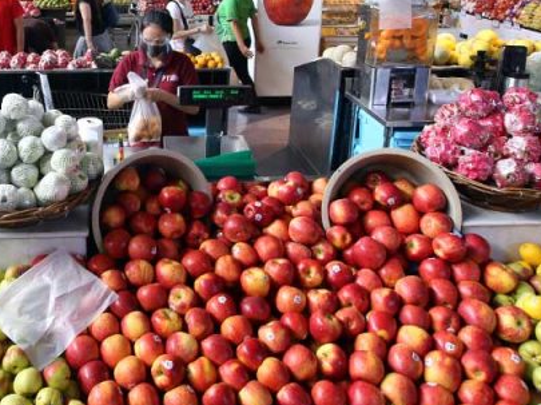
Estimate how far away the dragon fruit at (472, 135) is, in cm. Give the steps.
Edges: (450, 133), (490, 133)
Physical span ≈ 14.6 cm
Apparent span = 490 - 450 = 40 px
Focal length ≈ 630 px
Distance = focal length · physical span / apparent span = 630 · 14.6 / 40 = 229.9 cm
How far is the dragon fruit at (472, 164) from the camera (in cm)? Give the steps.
Edges: (457, 160), (493, 169)
Physical span ≈ 13.0 cm
Apparent span = √((493 - 457)² + (169 - 160)²) = 37 px
Distance = focal length · physical span / apparent span = 630 · 13.0 / 37 = 221.4 cm
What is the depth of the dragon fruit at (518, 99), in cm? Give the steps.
Edges: (501, 97), (537, 99)
Physical span ≈ 14.0 cm
Apparent span = √((537 - 501)² + (99 - 97)²) = 36 px
Distance = focal length · physical span / apparent span = 630 · 14.0 / 36 = 245.0 cm
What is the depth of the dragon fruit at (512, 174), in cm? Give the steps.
Edges: (492, 174), (528, 174)
Physical span ≈ 12.4 cm
Apparent span = 528 - 492 = 36 px
Distance = focal length · physical span / apparent span = 630 · 12.4 / 36 = 217.0 cm
